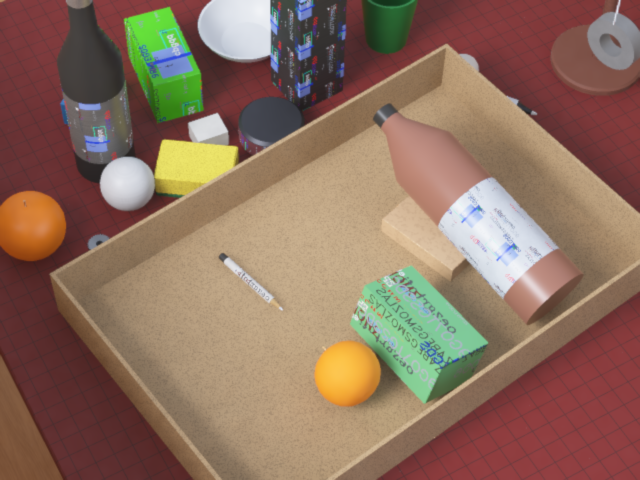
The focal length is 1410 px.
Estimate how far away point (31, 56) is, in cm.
191.1
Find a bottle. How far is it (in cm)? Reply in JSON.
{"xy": [478, 216], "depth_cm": 162.7}
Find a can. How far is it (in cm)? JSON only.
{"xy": [268, 122], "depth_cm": 180.2}
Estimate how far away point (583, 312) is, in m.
1.62
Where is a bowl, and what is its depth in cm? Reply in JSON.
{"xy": [237, 29], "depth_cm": 194.2}
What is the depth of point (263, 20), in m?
1.95
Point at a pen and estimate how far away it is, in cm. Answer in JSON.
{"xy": [249, 280], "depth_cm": 168.6}
